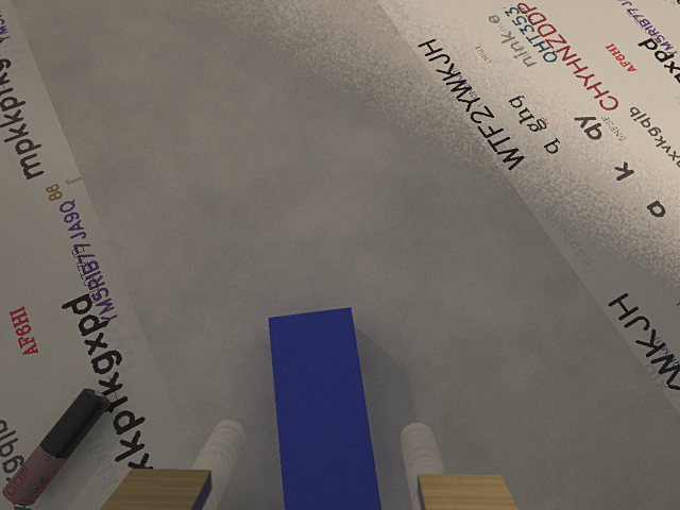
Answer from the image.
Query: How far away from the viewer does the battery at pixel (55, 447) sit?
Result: About 7.2 inches
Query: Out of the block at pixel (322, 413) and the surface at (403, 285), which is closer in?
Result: The block at pixel (322, 413)
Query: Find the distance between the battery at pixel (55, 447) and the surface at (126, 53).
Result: About 9.3 inches
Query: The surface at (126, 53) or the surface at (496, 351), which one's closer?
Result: The surface at (496, 351)
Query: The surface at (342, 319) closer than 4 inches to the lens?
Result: Nope
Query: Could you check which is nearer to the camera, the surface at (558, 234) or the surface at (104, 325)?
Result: The surface at (104, 325)
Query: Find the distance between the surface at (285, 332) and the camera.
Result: About 7.4 inches
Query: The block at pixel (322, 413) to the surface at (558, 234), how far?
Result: About 7.0 inches
